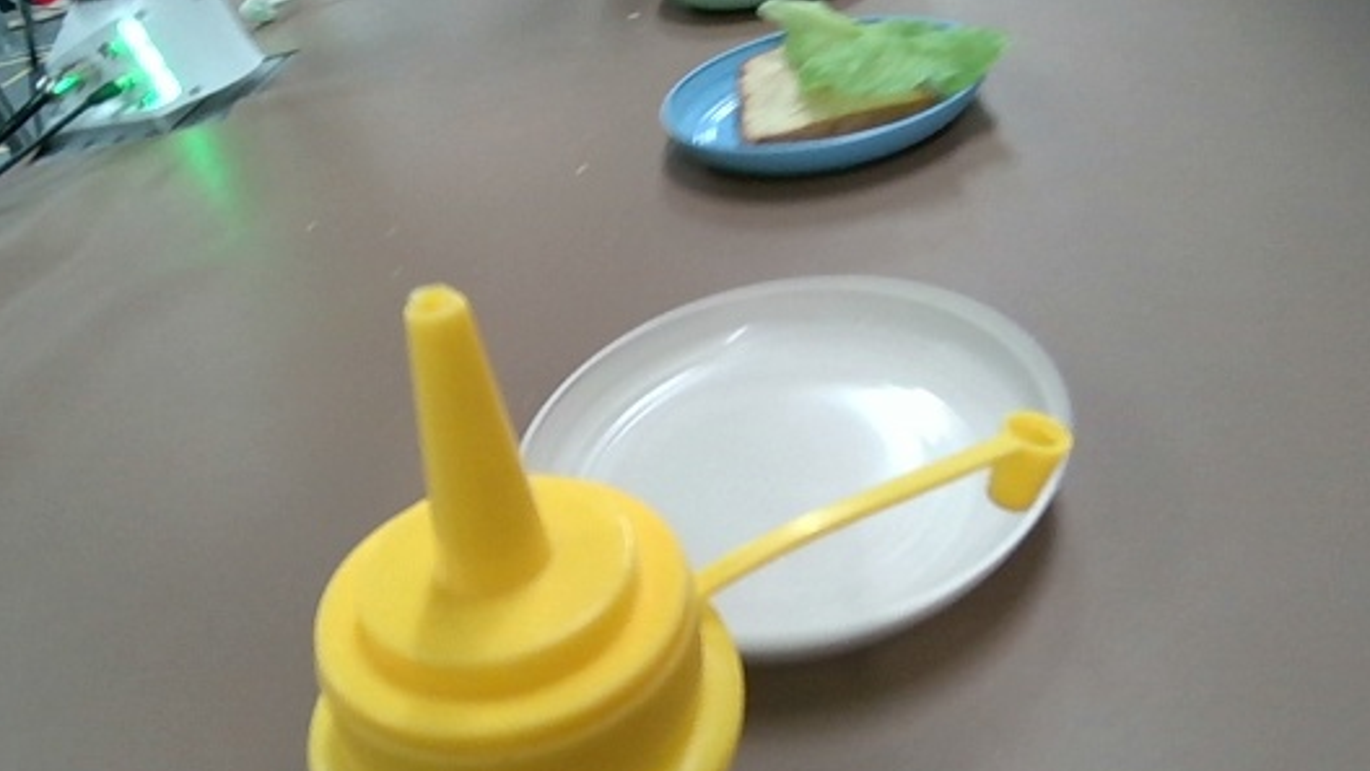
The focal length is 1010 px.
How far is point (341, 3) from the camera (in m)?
1.193
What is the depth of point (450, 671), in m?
0.090
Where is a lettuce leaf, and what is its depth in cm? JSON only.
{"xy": [847, 61], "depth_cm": 57.2}
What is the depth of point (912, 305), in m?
0.410
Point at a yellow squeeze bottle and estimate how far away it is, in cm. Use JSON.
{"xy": [525, 728], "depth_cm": 8.9}
